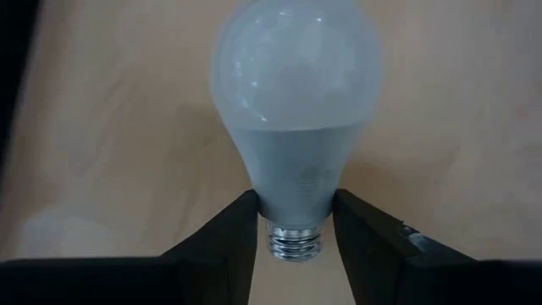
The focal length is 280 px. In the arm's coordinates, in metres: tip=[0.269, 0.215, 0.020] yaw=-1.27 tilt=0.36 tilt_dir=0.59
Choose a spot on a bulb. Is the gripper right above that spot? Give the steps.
Bulb: pixel (296, 77)
Going straight down, the gripper lands at: (298, 203)
Gap right in the picture ≈ -0.001 m
Gap up in the picture ≈ 0.052 m
Picture right, in the arm's axes = (cos(yaw), sin(yaw)) = (cos(-1.27), sin(-1.27)) = (0.296, -0.955)
Picture up, in the arm's axes = (-sin(yaw), cos(yaw)) = (0.955, 0.296)
Move = gap right · picture right + gap up · picture up = -0.001 · (0.296, -0.955) + 0.052 · (0.955, 0.296) = (0.049, 0.016) m
Target = tip + move = (0.269, 0.215) + (0.049, 0.016) = (0.318, 0.231) m
Length of the move = √(0.049² + 0.016²) = 0.052 m
Lined up (within 0.02 m)? 0.052 ≥ 0.02, so no
